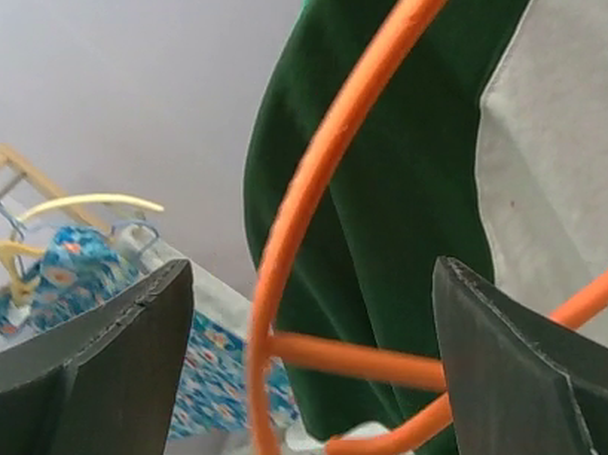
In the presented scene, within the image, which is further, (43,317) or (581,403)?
(43,317)

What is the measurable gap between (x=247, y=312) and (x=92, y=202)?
0.804 ft

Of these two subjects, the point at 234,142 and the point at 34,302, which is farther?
the point at 234,142

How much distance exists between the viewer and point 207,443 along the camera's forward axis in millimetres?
1087

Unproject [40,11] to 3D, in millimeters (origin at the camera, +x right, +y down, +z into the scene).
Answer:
(-337, -277, 737)

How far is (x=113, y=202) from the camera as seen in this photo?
70.5cm

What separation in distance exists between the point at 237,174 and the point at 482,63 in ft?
1.92

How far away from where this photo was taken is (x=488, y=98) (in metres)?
0.27

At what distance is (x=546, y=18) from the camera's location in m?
0.26

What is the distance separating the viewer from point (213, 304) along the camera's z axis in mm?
732

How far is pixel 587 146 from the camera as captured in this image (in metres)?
0.28

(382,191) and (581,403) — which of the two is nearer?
(581,403)

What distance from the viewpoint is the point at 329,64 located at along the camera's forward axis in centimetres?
28.1

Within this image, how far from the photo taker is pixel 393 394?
348 millimetres

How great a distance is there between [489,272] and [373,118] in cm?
10.3

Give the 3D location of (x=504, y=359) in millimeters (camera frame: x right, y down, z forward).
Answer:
(32, 21, 94)

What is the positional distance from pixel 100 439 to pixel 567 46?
0.846 ft
